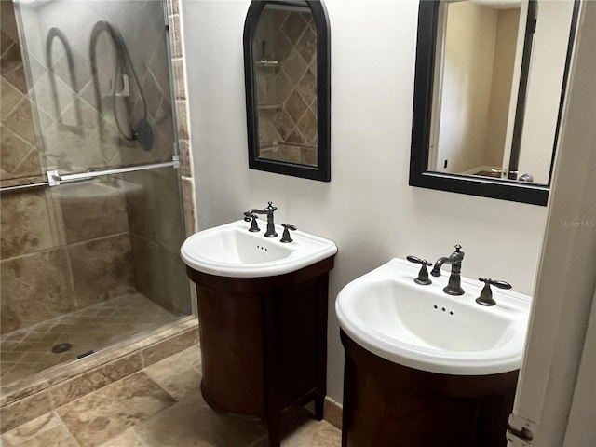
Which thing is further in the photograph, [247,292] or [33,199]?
[33,199]

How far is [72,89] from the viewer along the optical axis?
7.74ft

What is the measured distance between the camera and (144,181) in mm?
2527

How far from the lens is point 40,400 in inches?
78.7

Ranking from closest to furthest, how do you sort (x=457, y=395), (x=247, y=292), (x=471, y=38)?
(x=457, y=395) < (x=471, y=38) < (x=247, y=292)

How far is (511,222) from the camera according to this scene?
50.3 inches

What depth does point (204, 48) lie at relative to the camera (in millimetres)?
2076

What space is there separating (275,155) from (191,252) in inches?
22.1

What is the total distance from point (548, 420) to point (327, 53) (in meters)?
1.38

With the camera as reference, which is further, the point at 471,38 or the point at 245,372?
the point at 245,372

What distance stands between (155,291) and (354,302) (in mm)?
1783

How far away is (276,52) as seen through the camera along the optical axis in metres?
1.80

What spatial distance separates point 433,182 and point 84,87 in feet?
6.42

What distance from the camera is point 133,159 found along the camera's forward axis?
249cm

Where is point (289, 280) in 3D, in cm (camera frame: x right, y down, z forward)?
(-3, 21, 158)

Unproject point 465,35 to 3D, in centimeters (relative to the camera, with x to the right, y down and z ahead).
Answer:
(48, -54, 127)

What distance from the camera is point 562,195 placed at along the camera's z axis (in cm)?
42

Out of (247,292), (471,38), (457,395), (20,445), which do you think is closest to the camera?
(457,395)

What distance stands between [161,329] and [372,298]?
1.53 meters

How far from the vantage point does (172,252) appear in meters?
2.60

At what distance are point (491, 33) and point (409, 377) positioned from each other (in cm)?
95

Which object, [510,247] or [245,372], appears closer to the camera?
[510,247]

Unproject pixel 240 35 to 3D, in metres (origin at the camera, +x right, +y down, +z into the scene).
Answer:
(-0.24, -0.80, 1.88)
